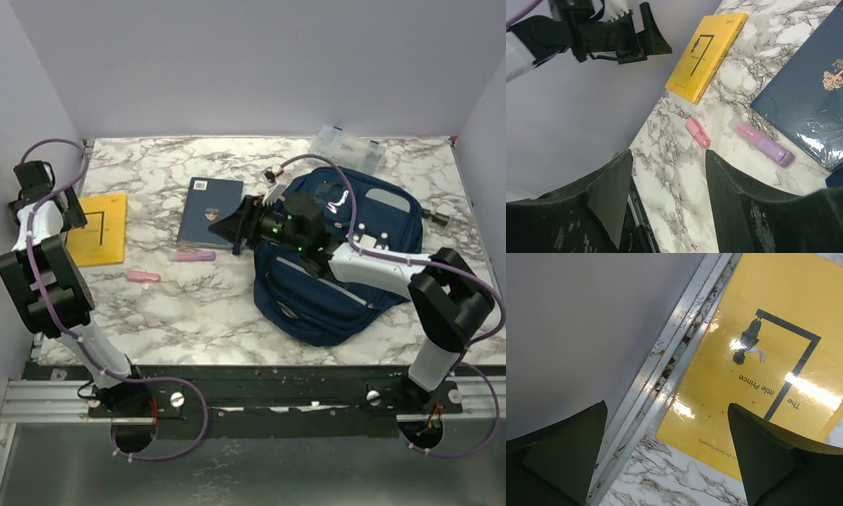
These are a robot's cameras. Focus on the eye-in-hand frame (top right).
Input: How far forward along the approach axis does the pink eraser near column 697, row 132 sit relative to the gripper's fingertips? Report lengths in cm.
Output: 17.7
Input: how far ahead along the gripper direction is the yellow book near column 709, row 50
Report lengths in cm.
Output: 36.0
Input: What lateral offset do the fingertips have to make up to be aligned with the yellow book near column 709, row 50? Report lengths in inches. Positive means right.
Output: 3.3
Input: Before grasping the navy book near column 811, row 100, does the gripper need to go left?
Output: No.
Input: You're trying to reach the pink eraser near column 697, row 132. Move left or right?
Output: right
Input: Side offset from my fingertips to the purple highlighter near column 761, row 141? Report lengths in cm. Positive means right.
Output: 13.0
